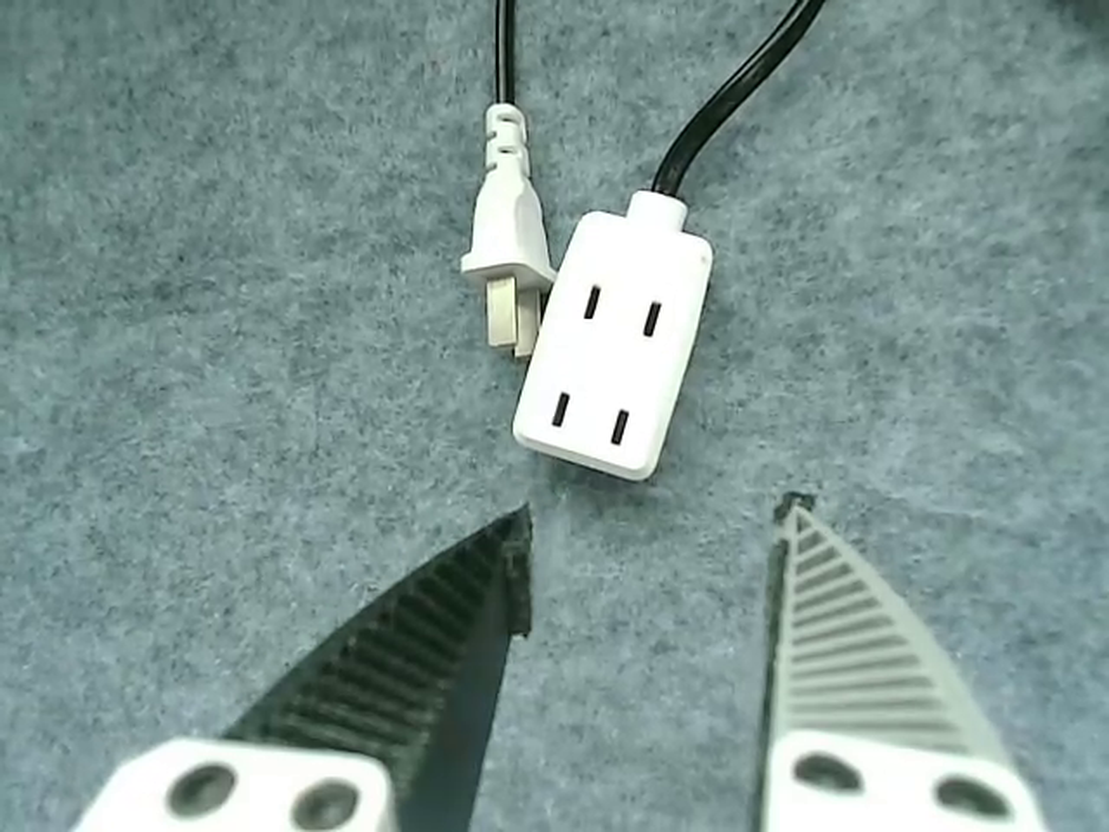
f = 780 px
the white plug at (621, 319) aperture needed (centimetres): 2.9
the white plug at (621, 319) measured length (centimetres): 5.6
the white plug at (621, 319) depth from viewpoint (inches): 5.9
